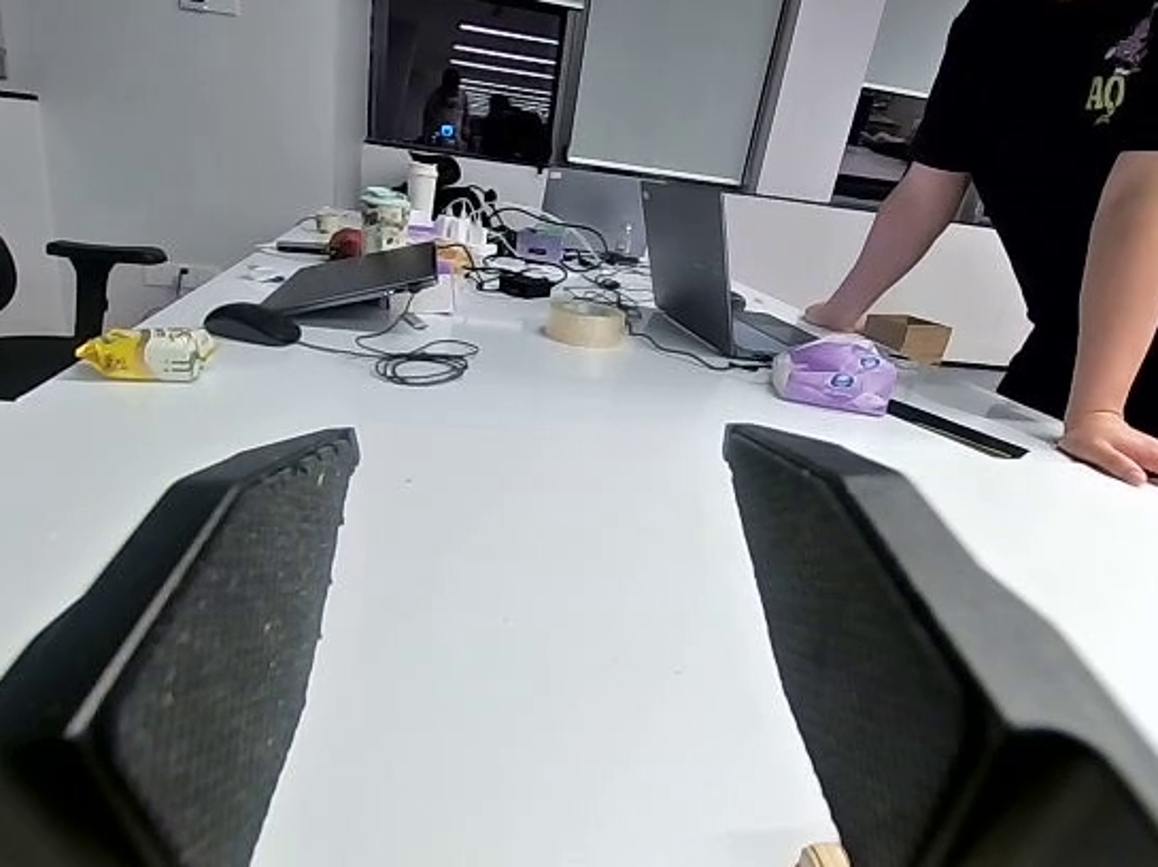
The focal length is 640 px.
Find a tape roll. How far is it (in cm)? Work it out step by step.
Location: (576, 324)
Opposite edges: (548, 318), (625, 331)
Apparent size = sqrt((625 - 548)^2 + (331 - 318)^2) = 78 px
Real size ≈ 11.1 cm
Distance = focal length * real size / apparent size = 640 * 11.1 / 78 = 91.1 cm
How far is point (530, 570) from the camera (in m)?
0.387
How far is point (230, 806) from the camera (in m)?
0.064
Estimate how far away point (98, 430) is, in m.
0.482
